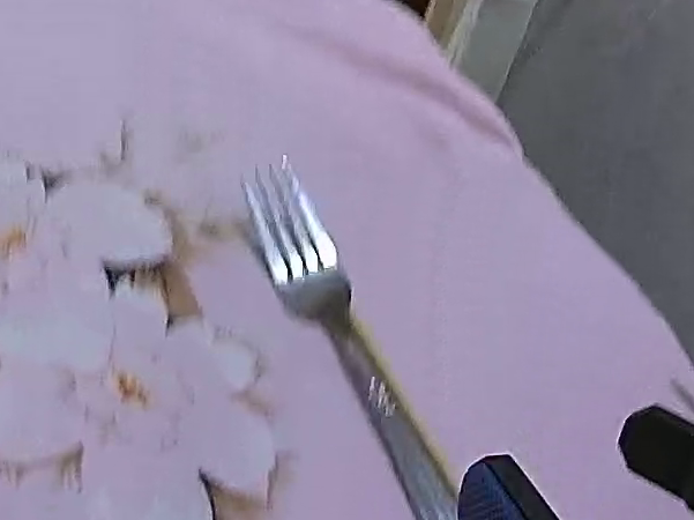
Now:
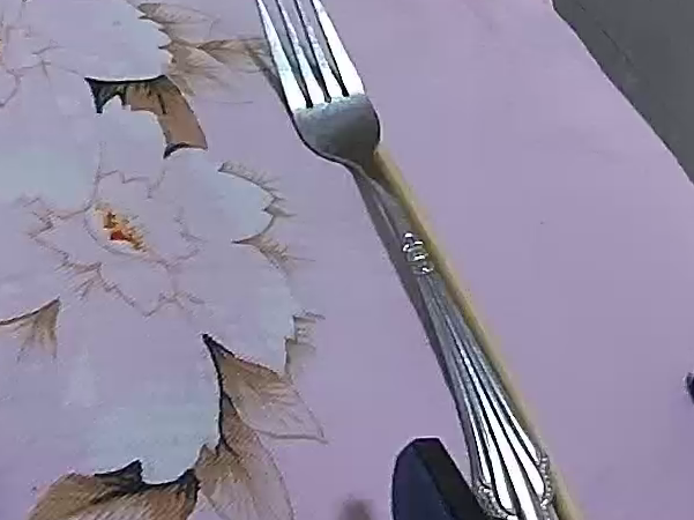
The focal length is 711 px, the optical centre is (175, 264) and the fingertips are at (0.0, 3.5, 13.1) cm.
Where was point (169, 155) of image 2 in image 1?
[170, 325]
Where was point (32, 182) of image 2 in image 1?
[58, 350]
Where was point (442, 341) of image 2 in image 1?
[404, 470]
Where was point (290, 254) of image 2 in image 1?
[272, 404]
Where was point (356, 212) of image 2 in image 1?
[330, 367]
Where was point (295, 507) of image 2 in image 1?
out of view
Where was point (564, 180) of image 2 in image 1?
[521, 319]
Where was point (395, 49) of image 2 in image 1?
[369, 213]
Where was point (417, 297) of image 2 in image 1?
[382, 435]
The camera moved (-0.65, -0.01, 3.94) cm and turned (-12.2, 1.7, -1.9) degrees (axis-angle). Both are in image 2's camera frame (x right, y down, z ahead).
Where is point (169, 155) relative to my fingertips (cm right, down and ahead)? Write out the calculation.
Same point in image 1: (170, 325)
Lens distortion: small
Without the rotation = (170, 325) rotated by (12.2, -1.7, 1.9) degrees = (149, 172)
Shift in x = 149 - 169 = -20 px
Pixels from centre = 149 - 175 = -26 px
Depth = (focal length × move right - pixels from centre × move ahead) / shift = (711 × (-0.65) - (-26) × 3.94) / (-20) = (-462.15 - (-102.44)) / (-20) = -359.71 / (-20) = 18.0 cm
Right of the camera = (x - centre x) × depth / focal length = (169 - 175) × 18.0 / 711 = -0.2 cm
Down from the camera = (y - centre y) × depth / focal length = (155 - 264) × 18.0 / 711 = -2.8 cm
From the fingertips = (right, down, depth) - fingertips = (-0.2, -2.8, 18.0) - (0.0, 3.5, 13.1) = (-0.2, -6.3, 4.9) cm
Between the fingers? no
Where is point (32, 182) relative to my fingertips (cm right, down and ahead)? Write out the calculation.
Same point in image 1: (58, 350)
Lens distortion: too large to triangulate
Estimated depth ≈ 16.6 cm
Right of the camera = (x - centre x) × depth / focal length = (32 - 175) × 16.6 / 711 = -3.3 cm
Down from the camera = (y - centre y) × depth / focal length = (182 - 264) × 16.6 / 711 = -1.9 cm
From the fingertips = (right, down, depth) - fingertips = (-3.3, -1.9, 16.6) - (0.0, 3.5, 13.1) = (-3.3, -5.4, 3.5) cm
Between the fingers? no
